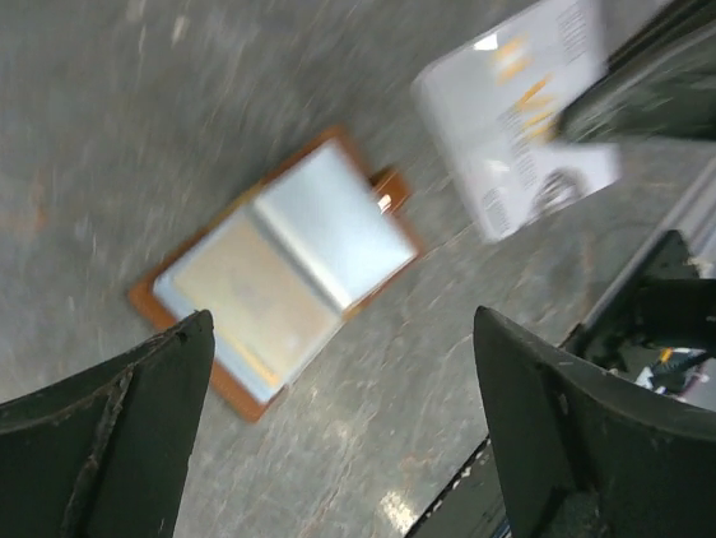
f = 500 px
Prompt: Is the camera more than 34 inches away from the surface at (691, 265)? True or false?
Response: False.

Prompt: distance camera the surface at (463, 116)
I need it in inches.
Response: 6.8 inches from the camera.

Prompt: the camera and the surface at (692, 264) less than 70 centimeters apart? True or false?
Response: True.

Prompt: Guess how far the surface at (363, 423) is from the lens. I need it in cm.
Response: Roughly 33.5 centimeters from the viewpoint.

